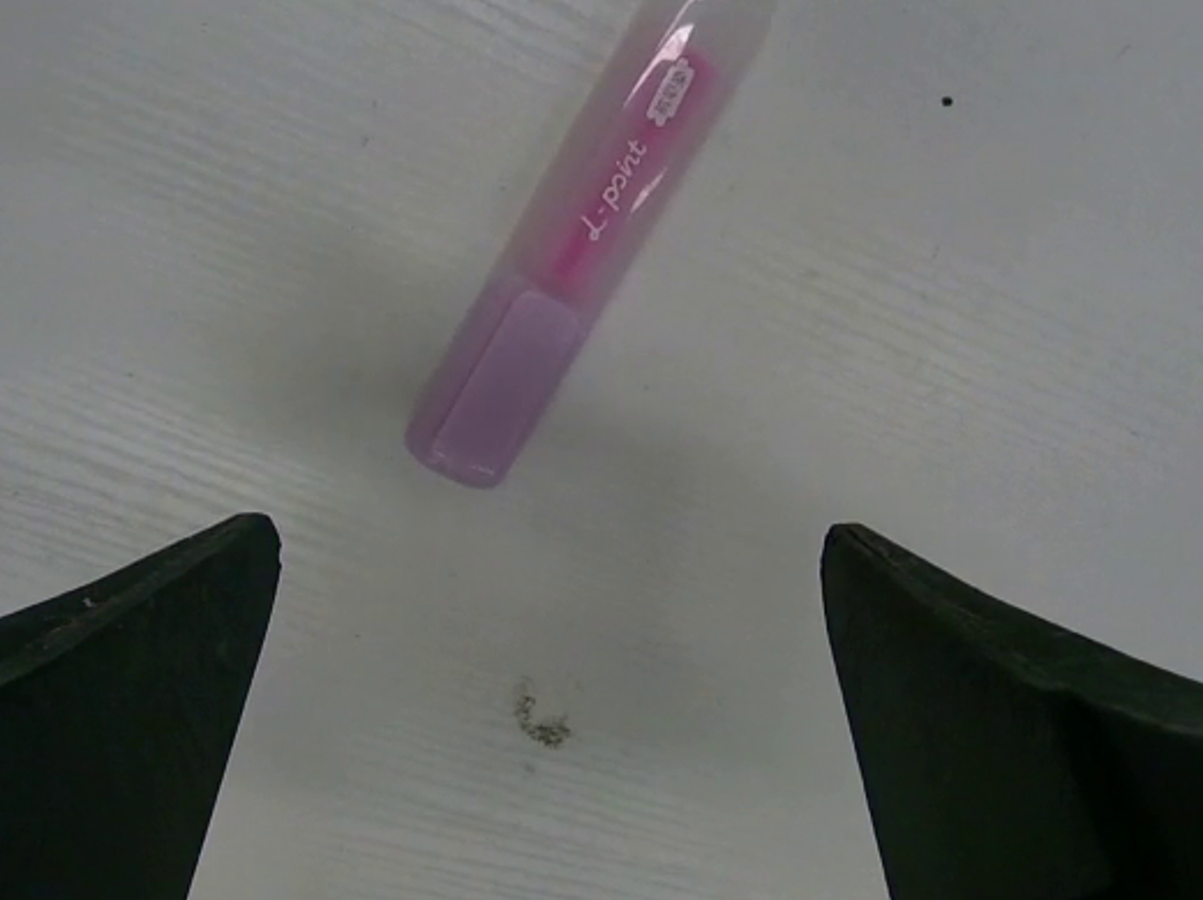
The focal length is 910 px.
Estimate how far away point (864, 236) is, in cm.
20.3
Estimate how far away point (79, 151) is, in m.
0.171
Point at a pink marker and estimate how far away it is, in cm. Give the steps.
Location: (696, 33)
Endpoints: (539, 189), (639, 248)
Size in the image = sqrt((639 - 539)^2 + (248 - 189)^2) = 116 px
Physical size ≈ 2.4 cm
Depth = focal length * physical size / size in the image = 910 * 2.4 / 116 = 18.8 cm
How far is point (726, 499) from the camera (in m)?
0.217
